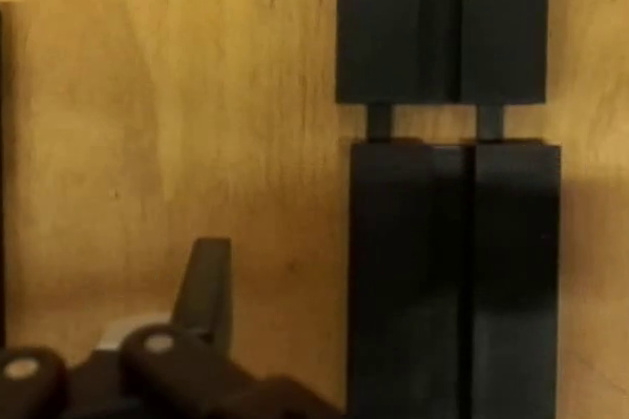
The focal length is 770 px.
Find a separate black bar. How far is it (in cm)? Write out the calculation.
Position in the image: (514, 271)
Edge pixels: (472, 286), (557, 287)
Span in the image = sqrt((557 - 472)^2 + (287 - 286)^2) = 85 px
Real span: about 2.5 cm
Depth = focal length * real span / span in the image = 770 * 2.5 / 85 = 22.6 cm
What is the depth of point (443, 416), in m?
0.237
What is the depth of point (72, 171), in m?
0.258
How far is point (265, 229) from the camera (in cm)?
25.3
